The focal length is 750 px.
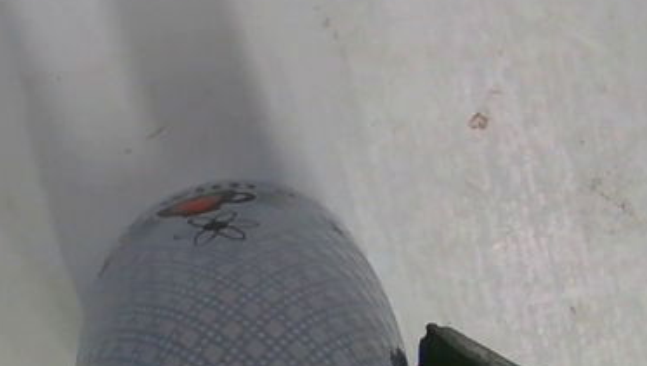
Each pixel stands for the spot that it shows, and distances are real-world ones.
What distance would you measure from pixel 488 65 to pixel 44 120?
10.0 centimetres

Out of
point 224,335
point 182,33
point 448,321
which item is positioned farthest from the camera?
point 448,321

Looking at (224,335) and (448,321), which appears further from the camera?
(448,321)

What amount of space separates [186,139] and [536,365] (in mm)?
103

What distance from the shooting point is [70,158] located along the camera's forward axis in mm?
166

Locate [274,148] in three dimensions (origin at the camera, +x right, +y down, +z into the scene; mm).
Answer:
(-12, -8, 172)

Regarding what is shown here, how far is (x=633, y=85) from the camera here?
7.14 inches

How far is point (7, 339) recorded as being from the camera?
6.77 inches

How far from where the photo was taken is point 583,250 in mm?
188

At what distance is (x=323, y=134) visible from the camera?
0.174 meters

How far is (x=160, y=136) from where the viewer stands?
0.552ft

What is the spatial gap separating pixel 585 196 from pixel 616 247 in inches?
0.60

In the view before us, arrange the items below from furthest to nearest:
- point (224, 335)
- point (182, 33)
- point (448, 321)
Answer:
1. point (448, 321)
2. point (182, 33)
3. point (224, 335)

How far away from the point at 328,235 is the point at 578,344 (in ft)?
0.249

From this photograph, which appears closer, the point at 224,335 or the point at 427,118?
the point at 224,335

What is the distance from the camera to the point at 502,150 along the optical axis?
0.591 ft

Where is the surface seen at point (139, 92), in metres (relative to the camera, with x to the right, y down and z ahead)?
(-0.041, -0.020, 0.166)

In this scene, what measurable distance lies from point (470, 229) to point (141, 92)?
0.273ft

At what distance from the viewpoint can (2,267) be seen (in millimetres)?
169

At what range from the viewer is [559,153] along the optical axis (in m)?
0.182

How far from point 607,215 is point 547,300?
0.079 feet

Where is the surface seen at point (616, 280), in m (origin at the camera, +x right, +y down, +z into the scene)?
(0.069, 0.024, 0.190)

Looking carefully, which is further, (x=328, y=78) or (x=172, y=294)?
(x=328, y=78)
